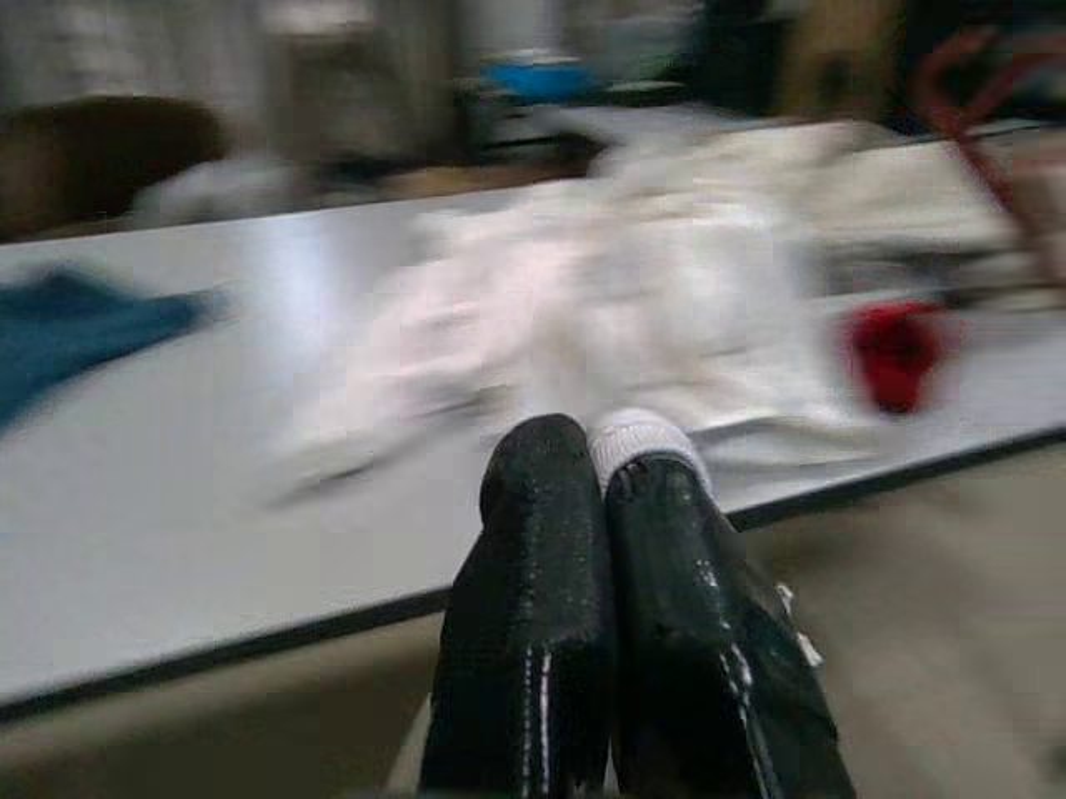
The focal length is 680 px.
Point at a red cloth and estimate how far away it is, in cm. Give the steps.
Location: (896, 342)
Opposite edges: (897, 305), (897, 411)
Size in the image = 411 - 305 = 106 px
Actual size: about 6.2 cm
Depth = focal length * actual size / size in the image = 680 * 6.2 / 106 = 39.8 cm
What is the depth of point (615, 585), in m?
0.069
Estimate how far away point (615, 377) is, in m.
0.354
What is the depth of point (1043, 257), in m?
0.513
